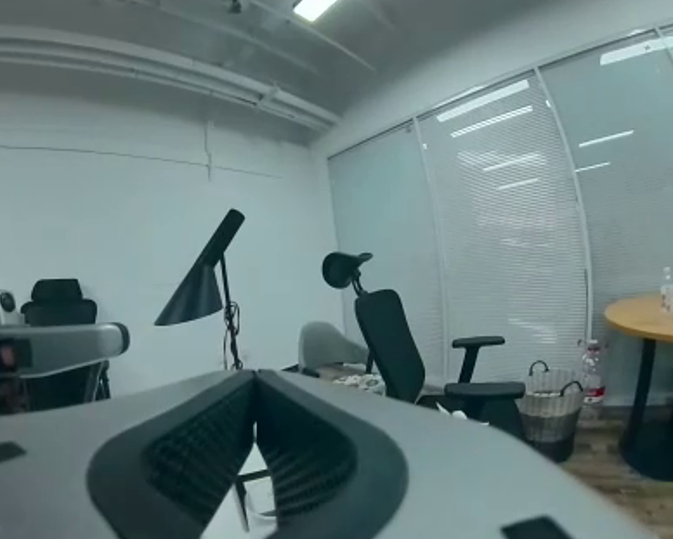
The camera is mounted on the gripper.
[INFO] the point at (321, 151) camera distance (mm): 2992
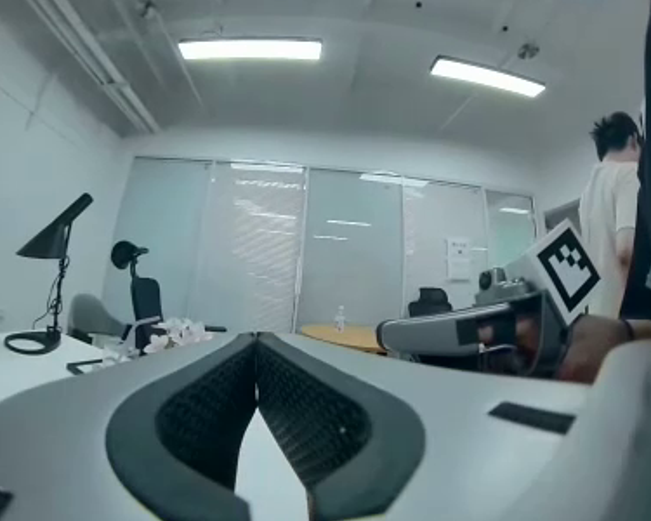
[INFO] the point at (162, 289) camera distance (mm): 2474
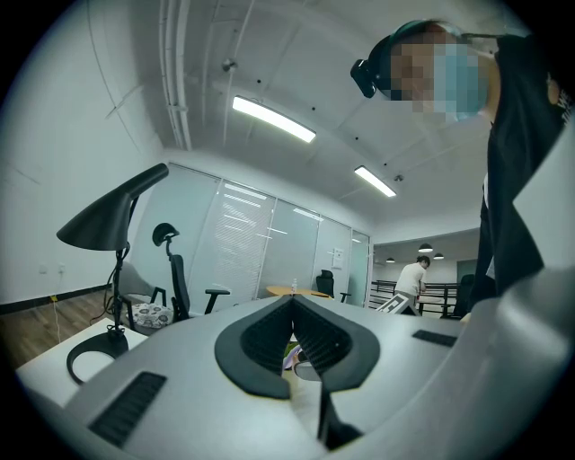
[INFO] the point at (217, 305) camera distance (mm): 1894
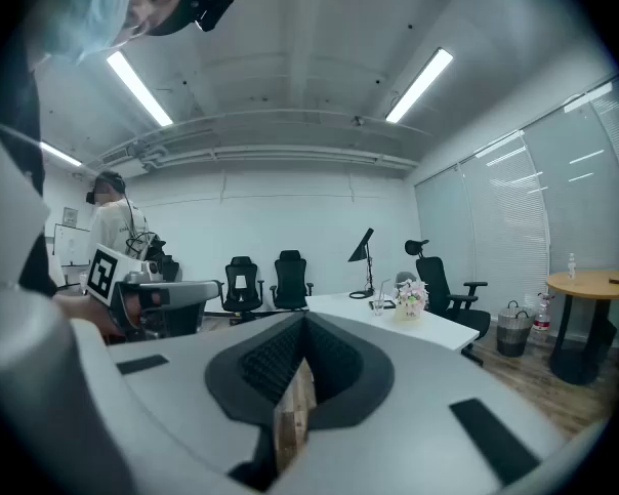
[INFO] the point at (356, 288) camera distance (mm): 2723
